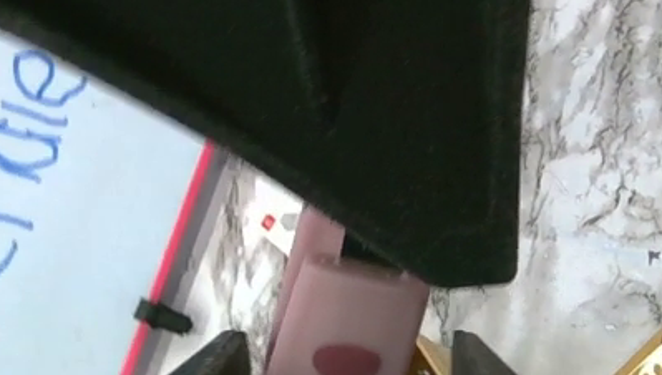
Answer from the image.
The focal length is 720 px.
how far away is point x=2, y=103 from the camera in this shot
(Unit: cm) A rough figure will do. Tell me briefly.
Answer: It's roughly 43cm from the lens.
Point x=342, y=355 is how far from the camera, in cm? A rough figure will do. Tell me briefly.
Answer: It's roughly 12cm from the lens.
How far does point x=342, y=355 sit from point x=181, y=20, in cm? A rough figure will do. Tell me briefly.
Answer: I'd say 6cm.
